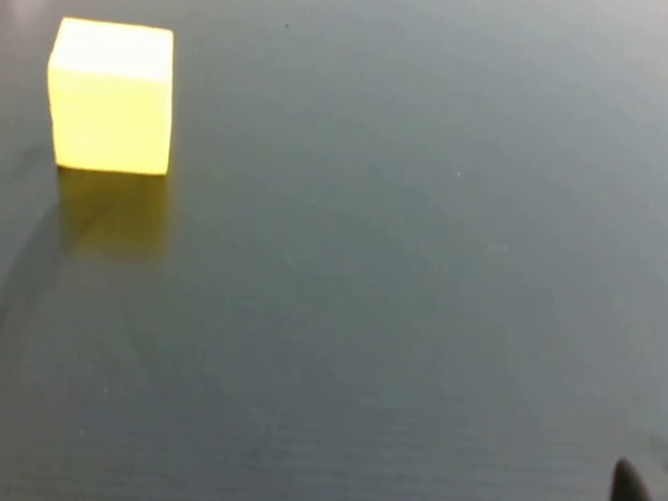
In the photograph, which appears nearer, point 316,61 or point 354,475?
point 354,475

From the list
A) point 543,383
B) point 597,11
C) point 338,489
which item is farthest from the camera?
point 597,11

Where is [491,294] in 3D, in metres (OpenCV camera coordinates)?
(0.050, 0.014, 0.267)

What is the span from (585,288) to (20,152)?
7.56 inches

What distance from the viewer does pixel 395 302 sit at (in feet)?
0.839

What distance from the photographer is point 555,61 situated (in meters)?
0.407

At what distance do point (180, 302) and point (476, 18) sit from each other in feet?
0.852

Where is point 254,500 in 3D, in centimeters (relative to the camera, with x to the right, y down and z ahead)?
(-1.8, 5.8, 19.5)

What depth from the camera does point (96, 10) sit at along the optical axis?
0.379 m

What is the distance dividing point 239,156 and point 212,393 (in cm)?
11.1

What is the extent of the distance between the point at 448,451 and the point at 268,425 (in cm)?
4.7

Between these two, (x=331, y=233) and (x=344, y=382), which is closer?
(x=344, y=382)

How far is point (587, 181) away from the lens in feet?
1.074

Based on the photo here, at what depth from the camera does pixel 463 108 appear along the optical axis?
1.171ft

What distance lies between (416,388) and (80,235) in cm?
11.1

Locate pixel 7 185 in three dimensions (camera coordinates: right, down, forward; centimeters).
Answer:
(-10.3, -2.0, 27.0)

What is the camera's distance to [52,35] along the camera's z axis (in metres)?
0.355

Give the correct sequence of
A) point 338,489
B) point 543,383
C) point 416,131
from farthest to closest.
point 416,131 > point 543,383 > point 338,489

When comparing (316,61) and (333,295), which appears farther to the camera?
(316,61)

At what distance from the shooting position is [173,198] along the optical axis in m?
0.277

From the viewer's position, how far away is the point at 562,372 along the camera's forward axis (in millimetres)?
245

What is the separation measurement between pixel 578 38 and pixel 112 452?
330mm

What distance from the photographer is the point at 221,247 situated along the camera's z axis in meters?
0.262
